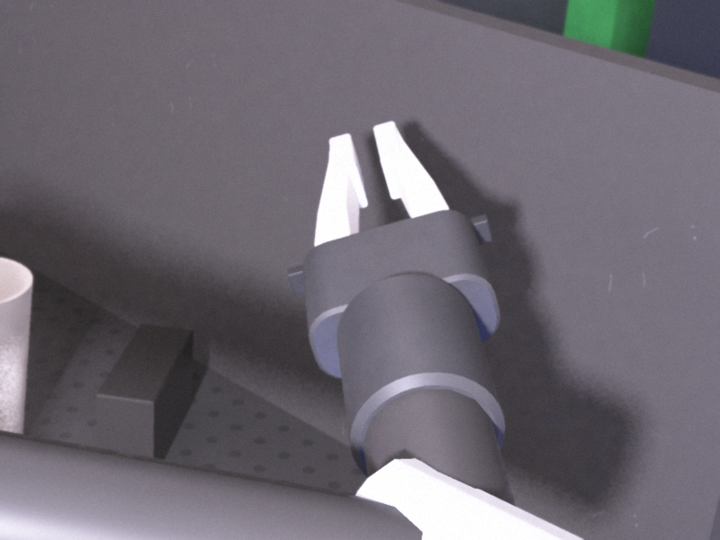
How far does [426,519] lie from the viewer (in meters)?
0.36

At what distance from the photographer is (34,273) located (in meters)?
1.01

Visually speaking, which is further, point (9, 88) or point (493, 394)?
point (9, 88)

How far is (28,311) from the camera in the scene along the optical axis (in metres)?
0.76

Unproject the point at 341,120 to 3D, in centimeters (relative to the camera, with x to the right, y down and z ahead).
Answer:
(-1.1, -8.7, 74.8)

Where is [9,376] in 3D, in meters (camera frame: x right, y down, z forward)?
(-0.206, 0.063, 0.757)

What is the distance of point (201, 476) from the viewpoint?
35.6 cm

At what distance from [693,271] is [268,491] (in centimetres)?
32.7

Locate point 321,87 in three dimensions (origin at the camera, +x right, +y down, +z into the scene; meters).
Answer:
(-0.022, -0.106, 0.752)

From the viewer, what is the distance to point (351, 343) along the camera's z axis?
1.522 ft

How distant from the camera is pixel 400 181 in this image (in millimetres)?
573

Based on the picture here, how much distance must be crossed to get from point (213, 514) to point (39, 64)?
0.66 meters

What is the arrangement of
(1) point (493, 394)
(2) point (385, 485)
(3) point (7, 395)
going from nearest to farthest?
(2) point (385, 485) → (1) point (493, 394) → (3) point (7, 395)

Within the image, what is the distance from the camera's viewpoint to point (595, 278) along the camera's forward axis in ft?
2.16

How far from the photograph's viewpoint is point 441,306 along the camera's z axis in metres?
0.46

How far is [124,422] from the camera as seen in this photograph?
29.92 inches

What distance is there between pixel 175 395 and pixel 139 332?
5.0cm

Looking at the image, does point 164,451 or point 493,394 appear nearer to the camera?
point 493,394

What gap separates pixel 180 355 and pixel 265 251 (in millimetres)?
86

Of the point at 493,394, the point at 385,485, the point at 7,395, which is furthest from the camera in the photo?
the point at 7,395

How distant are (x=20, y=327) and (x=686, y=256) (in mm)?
379
